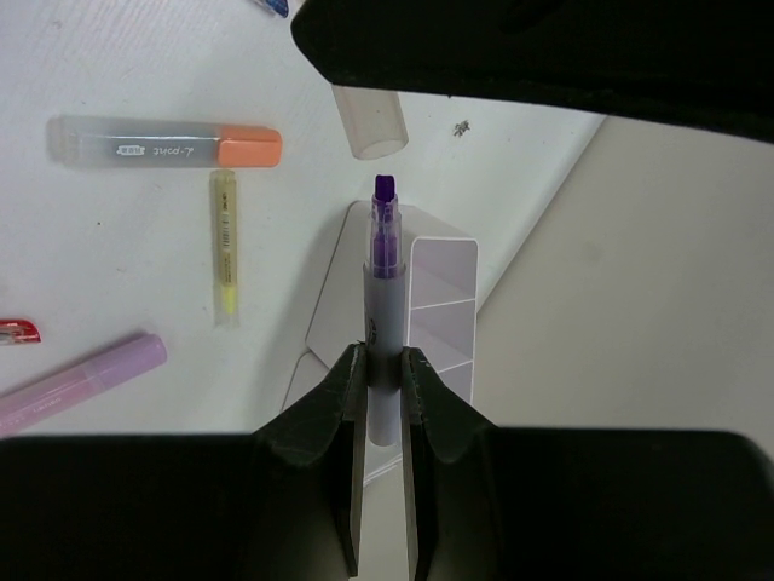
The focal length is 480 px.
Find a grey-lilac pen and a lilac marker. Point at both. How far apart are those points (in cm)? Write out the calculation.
Grey-lilac pen: at (382, 271), depth ≈ 11.8 cm
Lilac marker: at (36, 402), depth ≈ 26.8 cm
Difference across the image ≈ 20.8 cm
Depth difference = 26.8 - 11.8 = 15.0 cm
Straight-line distance = sqrt(difference across the image^2 + depth difference^2) = sqrt(20.8^2 + 15.0^2) = 25.6 cm
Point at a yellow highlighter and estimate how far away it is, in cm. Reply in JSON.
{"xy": [221, 180], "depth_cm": 28.5}
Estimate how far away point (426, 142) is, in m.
0.404
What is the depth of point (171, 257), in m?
0.294
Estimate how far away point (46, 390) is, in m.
0.270
